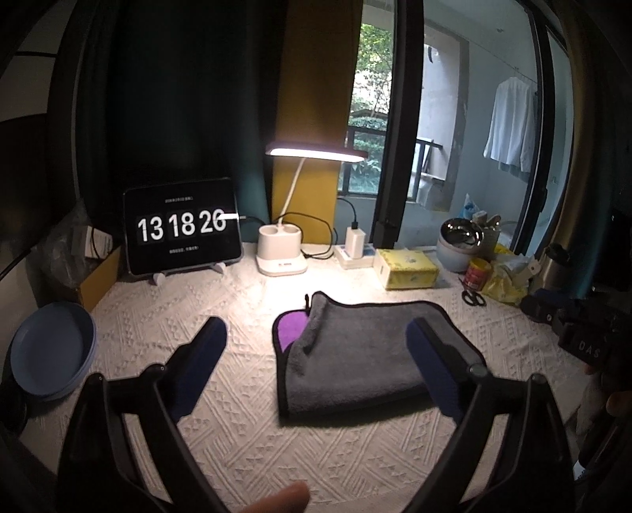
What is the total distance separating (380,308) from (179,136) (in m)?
0.531

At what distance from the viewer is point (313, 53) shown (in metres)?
0.336

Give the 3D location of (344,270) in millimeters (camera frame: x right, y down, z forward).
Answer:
(67, 34, 536)

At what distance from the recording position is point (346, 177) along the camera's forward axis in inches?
92.30

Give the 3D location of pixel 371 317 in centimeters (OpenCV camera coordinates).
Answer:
(9.5, 10.4, 38.9)

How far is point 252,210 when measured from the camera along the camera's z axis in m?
0.526

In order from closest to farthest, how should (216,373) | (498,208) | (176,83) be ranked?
(216,373)
(176,83)
(498,208)

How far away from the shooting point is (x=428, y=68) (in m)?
1.944

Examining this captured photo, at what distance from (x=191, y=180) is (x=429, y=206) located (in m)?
2.329

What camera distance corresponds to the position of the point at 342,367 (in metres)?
0.291

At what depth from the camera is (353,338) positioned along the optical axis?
13.47 inches

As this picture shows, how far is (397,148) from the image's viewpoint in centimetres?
60.8

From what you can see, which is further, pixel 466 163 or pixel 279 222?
pixel 466 163

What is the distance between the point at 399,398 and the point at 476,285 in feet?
1.231

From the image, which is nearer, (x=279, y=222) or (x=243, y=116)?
(x=243, y=116)

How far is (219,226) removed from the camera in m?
0.482

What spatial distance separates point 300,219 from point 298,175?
0.114 meters
